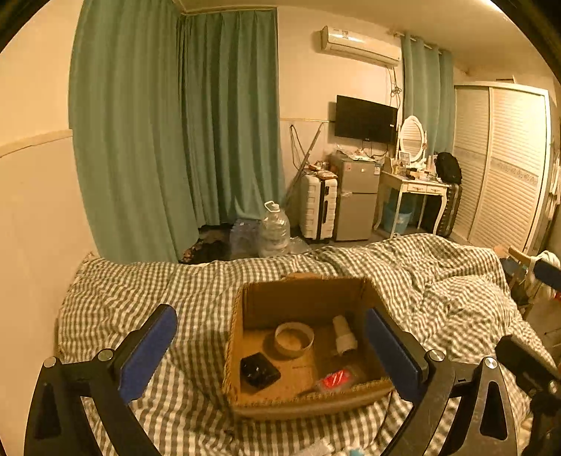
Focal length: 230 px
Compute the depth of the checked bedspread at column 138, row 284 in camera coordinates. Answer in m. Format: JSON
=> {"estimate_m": 0.56}
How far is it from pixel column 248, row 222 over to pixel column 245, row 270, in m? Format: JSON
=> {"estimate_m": 1.45}
